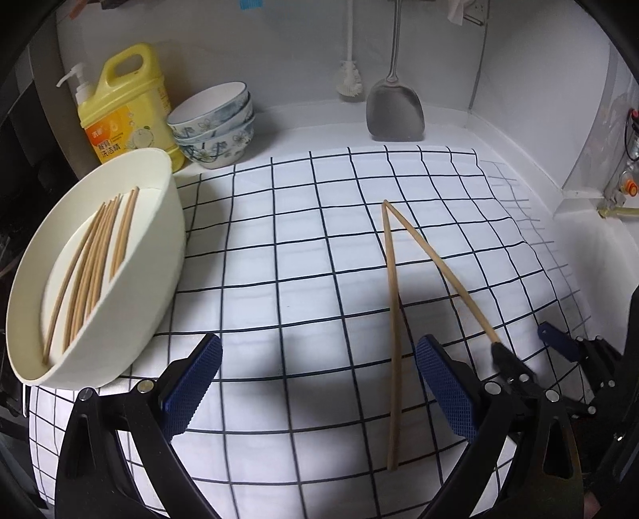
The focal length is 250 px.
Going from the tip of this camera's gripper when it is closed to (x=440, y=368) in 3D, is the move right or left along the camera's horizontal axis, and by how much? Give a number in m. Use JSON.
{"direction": "right", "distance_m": 0.049}

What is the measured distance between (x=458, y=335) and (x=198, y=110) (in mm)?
393

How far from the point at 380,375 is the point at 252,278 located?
128 millimetres

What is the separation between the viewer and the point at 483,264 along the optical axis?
0.20 meters

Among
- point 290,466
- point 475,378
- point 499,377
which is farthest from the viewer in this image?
point 499,377

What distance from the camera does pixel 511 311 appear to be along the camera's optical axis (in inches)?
6.83

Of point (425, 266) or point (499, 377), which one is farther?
point (425, 266)

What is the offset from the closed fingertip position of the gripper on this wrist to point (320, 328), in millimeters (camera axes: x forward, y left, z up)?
(47, -1, -11)

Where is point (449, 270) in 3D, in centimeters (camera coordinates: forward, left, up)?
(20.0, -11.7, -0.3)

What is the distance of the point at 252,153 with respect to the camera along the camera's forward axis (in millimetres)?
325

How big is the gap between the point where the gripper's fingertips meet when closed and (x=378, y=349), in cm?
6.1

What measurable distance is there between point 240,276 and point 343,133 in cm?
28.5

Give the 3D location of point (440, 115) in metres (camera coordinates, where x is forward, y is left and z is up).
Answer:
(0.374, -0.240, 0.301)

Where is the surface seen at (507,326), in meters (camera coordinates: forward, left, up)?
(0.166, -0.166, -0.053)

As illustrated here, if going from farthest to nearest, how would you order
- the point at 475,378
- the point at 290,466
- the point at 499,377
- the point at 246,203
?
the point at 246,203 → the point at 499,377 → the point at 290,466 → the point at 475,378

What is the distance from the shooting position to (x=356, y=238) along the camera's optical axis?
8.79 inches

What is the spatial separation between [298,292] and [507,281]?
20.3cm

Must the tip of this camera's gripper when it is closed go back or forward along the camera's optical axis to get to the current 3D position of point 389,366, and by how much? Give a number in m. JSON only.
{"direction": "forward", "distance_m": 0.028}

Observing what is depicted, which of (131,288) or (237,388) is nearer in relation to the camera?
(131,288)

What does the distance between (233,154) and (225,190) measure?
6.4cm

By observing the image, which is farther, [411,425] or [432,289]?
[432,289]

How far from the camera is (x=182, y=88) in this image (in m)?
0.26

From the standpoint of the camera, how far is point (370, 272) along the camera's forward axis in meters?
0.20

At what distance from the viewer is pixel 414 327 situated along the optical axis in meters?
0.17

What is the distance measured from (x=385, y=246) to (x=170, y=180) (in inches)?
7.68

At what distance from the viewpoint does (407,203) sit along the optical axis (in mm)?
250

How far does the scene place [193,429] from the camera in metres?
0.13
